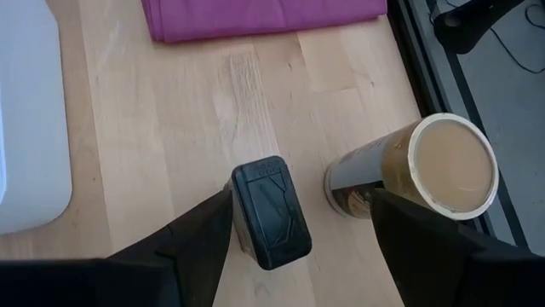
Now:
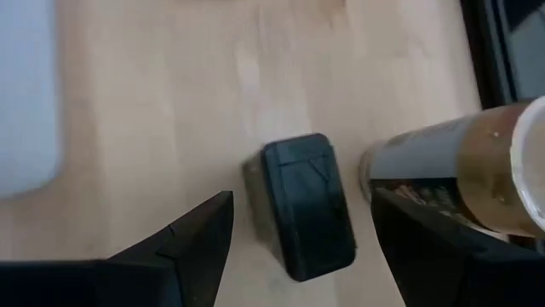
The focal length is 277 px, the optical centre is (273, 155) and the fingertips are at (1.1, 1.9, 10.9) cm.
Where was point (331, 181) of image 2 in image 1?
[287, 190]
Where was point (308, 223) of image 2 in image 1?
[272, 224]
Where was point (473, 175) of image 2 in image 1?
[391, 177]
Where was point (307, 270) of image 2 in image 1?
[273, 261]
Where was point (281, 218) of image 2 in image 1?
[251, 223]
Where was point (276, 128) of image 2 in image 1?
[251, 154]
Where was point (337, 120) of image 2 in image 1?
[303, 144]
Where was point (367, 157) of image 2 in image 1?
[329, 172]
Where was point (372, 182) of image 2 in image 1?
[333, 192]
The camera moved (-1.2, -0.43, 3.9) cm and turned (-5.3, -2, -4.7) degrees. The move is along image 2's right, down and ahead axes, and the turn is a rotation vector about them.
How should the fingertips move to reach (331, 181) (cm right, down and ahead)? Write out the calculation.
In image 1: (287, 190)
Lens distortion: small
Corrected for the turn = (287, 190) rotated by (5.3, 2, 4.7) degrees = (295, 166)
Disparity in x = 295 - 331 = -36 px
Pixels from centre = 295 - 273 = 22 px
Depth = (focal length × move right - pixels from centre × move ahead) / disparity = (277 × (-1.2) - 22 × 3.9) / (-36) = (-332.4 - 85.8) / (-36) = -418.2 / (-36) = 11.6 cm
Right of the camera = (x - centre x) × depth / focal length = (331 - 273) × 11.6 / 277 = 2.4 cm
Down from the camera = (y - centre y) × depth / focal length = (181 - 155) × 11.6 / 277 = 1.1 cm
From the fingertips = (right, down, depth) - fingertips = (2.4, 1.1, 11.6) - (1.1, 1.9, 10.9) = (1.3, -0.8, 0.7) cm
If I closed now, would that point be between the fingertips? maybe
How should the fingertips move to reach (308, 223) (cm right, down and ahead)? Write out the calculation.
In image 1: (272, 224)
Lens distortion: small
Corrected for the turn = (272, 224) rotated by (5.3, 2, 4.7) degrees = (277, 197)
Disparity in x = 277 - 308 = -31 px
Pixels from centre = 277 - 273 = 4 px
Depth = (focal length × move right - pixels from centre × move ahead) / disparity = (277 × (-1.2) - 4 × 3.9) / (-31) = (-332.4 - 15.6) / (-31) = -348 / (-31) = 11.2 cm
Right of the camera = (x - centre x) × depth / focal length = (308 - 273) × 11.2 / 277 = 1.4 cm
Down from the camera = (y - centre y) × depth / focal length = (223 - 155) × 11.2 / 277 = 2.7 cm
From the fingertips = (right, down, depth) - fingertips = (1.4, 2.7, 11.2) - (1.1, 1.9, 10.9) = (0.3, 0.8, 0.3) cm
If I closed now, would that point be between the fingertips? yes
